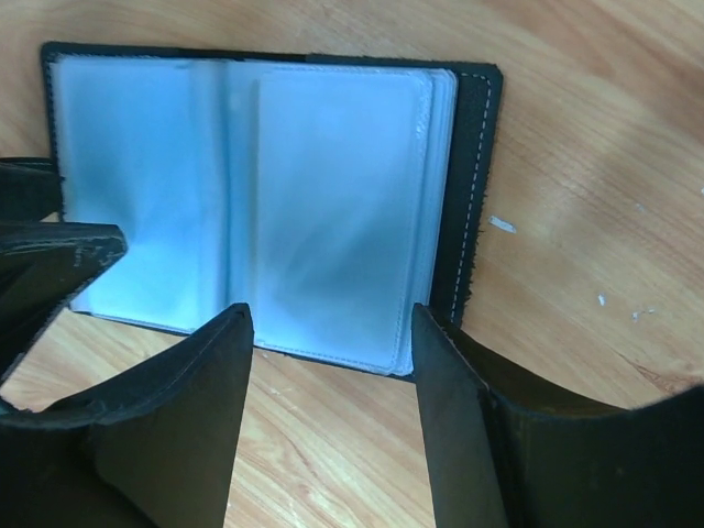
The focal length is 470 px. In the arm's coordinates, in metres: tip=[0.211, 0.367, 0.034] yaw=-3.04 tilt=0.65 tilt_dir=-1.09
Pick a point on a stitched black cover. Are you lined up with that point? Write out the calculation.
Stitched black cover: at (480, 76)
Going straight down, the gripper lands at: (322, 305)
Offset right in the picture: about 0.046 m
Offset up in the picture: about 0.071 m
Picture right, in the arm's axes = (cos(yaw), sin(yaw)) = (cos(-3.04), sin(-3.04)) = (-0.995, -0.101)
Picture up, in the arm's axes = (-sin(yaw), cos(yaw)) = (0.101, -0.995)
Move = offset right * picture right + offset up * picture up = 0.046 * (-0.995, -0.101) + 0.071 * (0.101, -0.995) = (-0.039, -0.075) m
Goal = tip + move = (0.211, 0.367) + (-0.039, -0.075) = (0.172, 0.292) m
Distance to move = sqrt((-0.039)^2 + (-0.075)^2) = 0.085 m
Lined up (within 0.02 m)? 0.085 >= 0.02, so no
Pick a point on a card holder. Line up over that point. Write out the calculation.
Card holder: at (262, 164)
Going straight down, the gripper lands at: (322, 305)
Offset right in the picture: about -0.018 m
Offset up in the picture: about 0.046 m
Picture right, in the arm's axes = (cos(yaw), sin(yaw)) = (cos(-3.04), sin(-3.04)) = (-0.995, -0.101)
Picture up, in the arm's axes = (-sin(yaw), cos(yaw)) = (0.101, -0.995)
Move = offset right * picture right + offset up * picture up = -0.018 * (-0.995, -0.101) + 0.046 * (0.101, -0.995) = (0.023, -0.044) m
Goal = tip + move = (0.211, 0.367) + (0.023, -0.044) = (0.234, 0.323) m
Distance to move = sqrt(0.023^2 + (-0.044)^2) = 0.050 m
Lined up already (within 0.02 m)? 0.050 >= 0.02, so no
